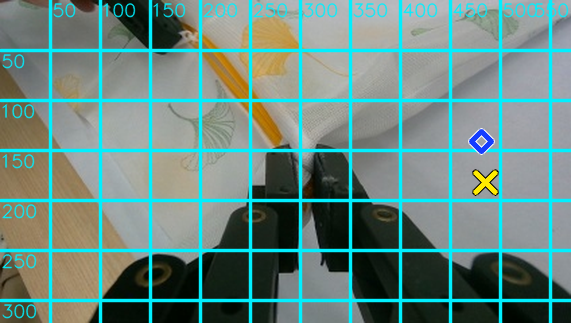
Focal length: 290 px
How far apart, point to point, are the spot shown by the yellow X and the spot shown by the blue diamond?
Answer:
2.3 centimetres
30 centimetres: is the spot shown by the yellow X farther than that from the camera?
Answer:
no
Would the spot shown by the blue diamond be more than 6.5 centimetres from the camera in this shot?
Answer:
yes
